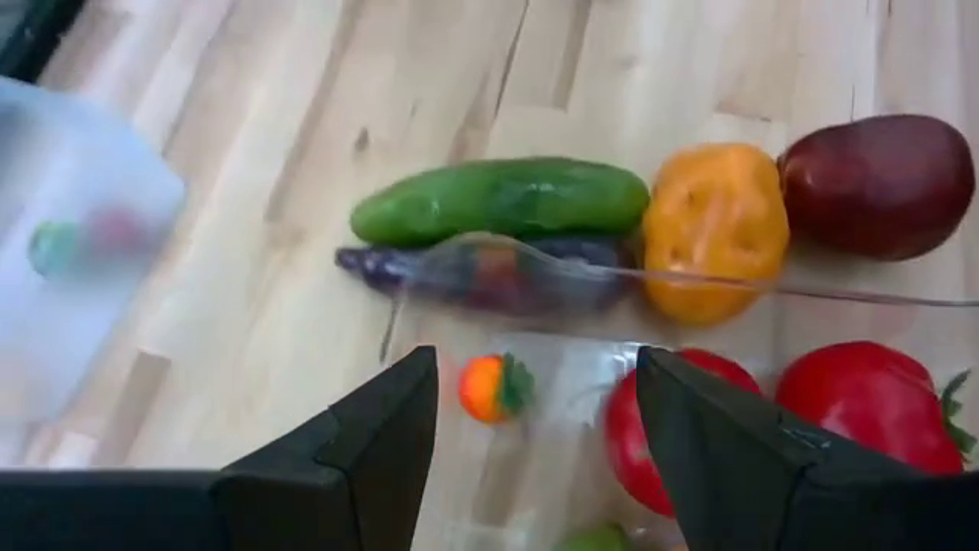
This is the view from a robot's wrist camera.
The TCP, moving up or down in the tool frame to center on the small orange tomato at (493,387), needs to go 73 mm down.
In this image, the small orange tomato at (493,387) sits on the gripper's left.
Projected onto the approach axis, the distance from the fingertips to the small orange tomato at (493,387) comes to 107 mm.
